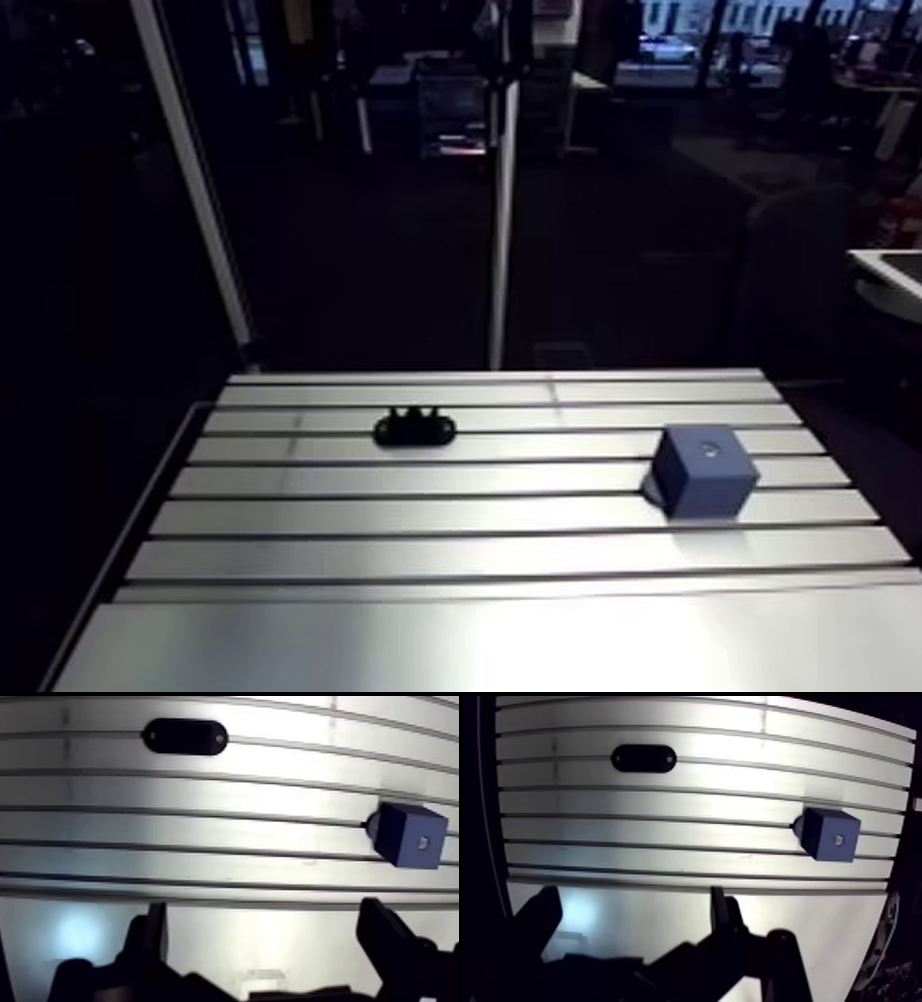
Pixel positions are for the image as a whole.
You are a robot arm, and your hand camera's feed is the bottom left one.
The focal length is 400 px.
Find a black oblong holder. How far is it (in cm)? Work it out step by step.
Position in the image: (186, 736)
Edge pixels: (140, 734), (228, 738)
Size in the image = √((228 - 140)² + (738 - 734)²) = 88 px
Actual size ≈ 10.8 cm
Depth = focal length · actual size / size in the image = 400 · 10.8 / 88 = 49.1 cm
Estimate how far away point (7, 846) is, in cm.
52.5
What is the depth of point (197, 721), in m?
0.465
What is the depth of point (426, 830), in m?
0.464
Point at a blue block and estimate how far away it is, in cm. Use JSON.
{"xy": [410, 836], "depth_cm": 46.5}
